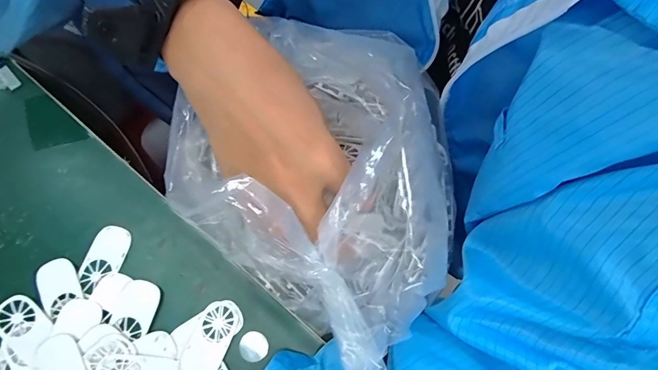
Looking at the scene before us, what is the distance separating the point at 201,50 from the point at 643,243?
0.834ft

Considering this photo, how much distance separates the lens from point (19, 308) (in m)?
0.271

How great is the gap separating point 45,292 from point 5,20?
24.4cm

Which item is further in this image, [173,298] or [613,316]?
[173,298]

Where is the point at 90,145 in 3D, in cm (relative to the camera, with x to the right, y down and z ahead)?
(-21.0, -3.4, 32.8)

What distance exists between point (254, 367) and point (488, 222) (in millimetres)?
201

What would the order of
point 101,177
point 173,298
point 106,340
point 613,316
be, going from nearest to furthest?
point 613,316 < point 106,340 < point 173,298 < point 101,177

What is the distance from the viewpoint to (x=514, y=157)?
0.223 metres

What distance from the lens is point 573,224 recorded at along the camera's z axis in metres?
0.206

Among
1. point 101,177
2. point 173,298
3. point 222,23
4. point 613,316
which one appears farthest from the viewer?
point 101,177

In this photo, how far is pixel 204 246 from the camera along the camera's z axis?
12.12 inches

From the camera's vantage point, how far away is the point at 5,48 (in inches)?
13.65

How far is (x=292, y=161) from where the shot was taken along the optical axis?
21.8cm

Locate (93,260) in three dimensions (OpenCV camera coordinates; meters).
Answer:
(-0.190, 0.061, 0.296)

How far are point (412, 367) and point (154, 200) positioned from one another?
0.789 feet

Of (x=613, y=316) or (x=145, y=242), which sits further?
(x=145, y=242)

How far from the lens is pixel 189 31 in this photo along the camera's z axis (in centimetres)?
22.9

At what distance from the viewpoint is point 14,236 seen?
0.298m

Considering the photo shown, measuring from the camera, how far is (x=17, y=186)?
0.314 meters

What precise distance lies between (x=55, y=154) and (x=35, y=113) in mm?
51

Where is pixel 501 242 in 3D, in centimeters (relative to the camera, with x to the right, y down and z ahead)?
(11.4, 3.8, 25.3)

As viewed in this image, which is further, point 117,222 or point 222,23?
point 117,222

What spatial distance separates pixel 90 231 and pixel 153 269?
0.063 meters
